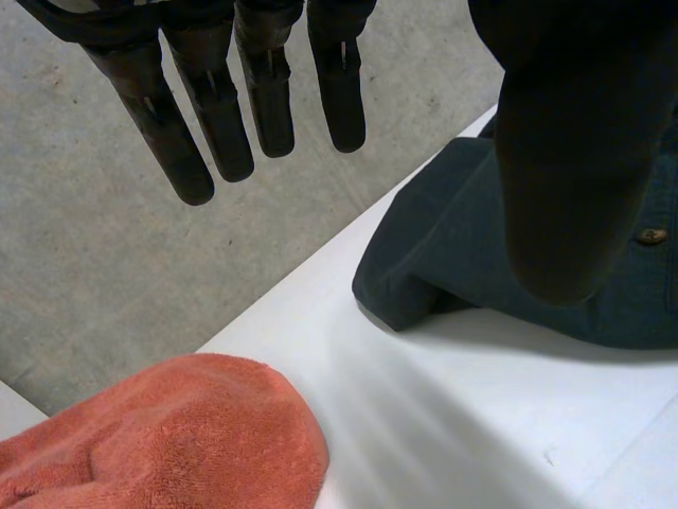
Input: Point 334,280 or point 593,474: which one is nearer the camera?
Output: point 593,474
Input: Work out which of point 42,344 and point 283,400 is closer to the camera.
Output: point 283,400
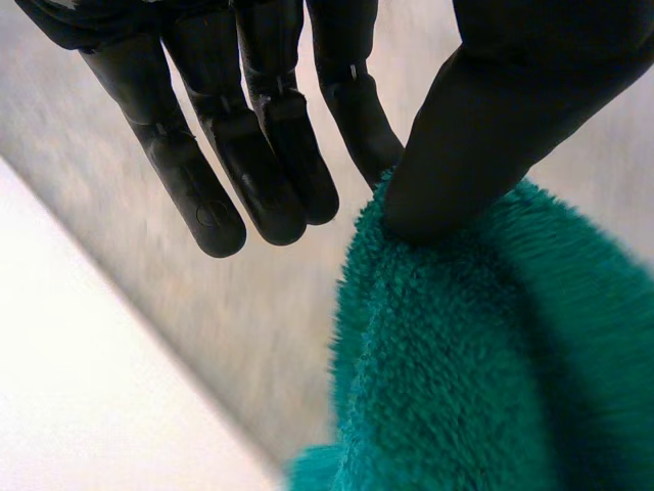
Input: Point 442,47 or point 53,78: which one is nearer the camera?
Output: point 442,47
Input: Work out which of point 52,137 and point 626,205 is closer to the camera.
Output: point 626,205
